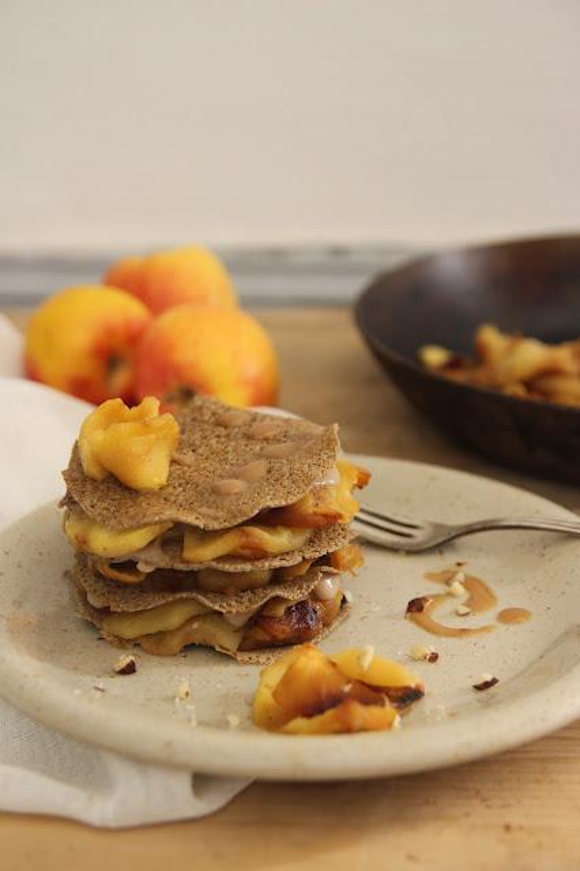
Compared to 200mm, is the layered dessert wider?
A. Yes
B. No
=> B
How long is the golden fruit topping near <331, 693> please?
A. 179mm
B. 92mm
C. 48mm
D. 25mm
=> C
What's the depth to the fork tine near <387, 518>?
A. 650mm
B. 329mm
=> A
